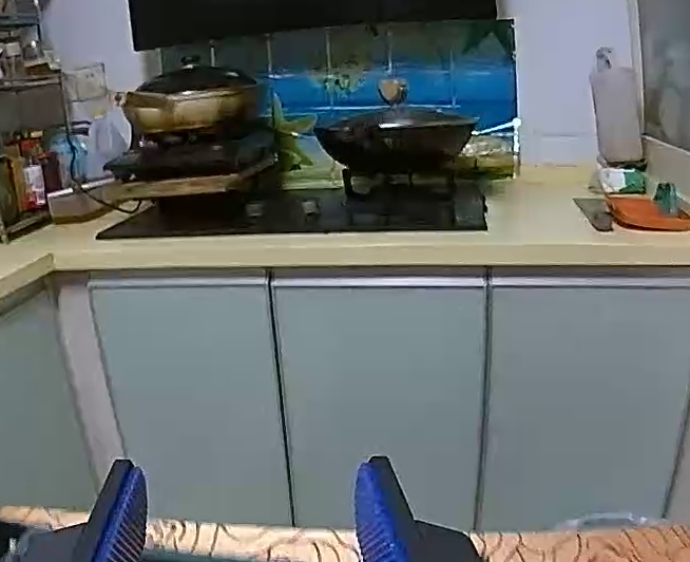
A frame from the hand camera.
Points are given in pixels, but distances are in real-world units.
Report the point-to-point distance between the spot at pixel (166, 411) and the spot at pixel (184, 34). The spot at pixel (184, 34) lies at a distance from the spot at pixel (166, 411) of about 0.86 metres.
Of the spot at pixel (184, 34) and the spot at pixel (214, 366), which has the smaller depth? For the spot at pixel (184, 34) versus the spot at pixel (214, 366), closer to the camera is the spot at pixel (214, 366).
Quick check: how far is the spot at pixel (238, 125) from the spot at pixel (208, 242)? The direct distance between the spot at pixel (238, 125) and the spot at pixel (208, 242) works out to 0.31 metres.
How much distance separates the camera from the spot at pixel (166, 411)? The distance from the camera to the spot at pixel (166, 411) is 1.22 metres.
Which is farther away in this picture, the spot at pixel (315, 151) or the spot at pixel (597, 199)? When the spot at pixel (315, 151) and the spot at pixel (597, 199) are compared by camera distance, the farther is the spot at pixel (315, 151).
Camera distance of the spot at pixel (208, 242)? Seen from the camera, the spot at pixel (208, 242) lies at a depth of 1.13 metres.
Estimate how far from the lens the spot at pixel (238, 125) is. From the lens, the spot at pixel (238, 125) is about 1.31 metres away.
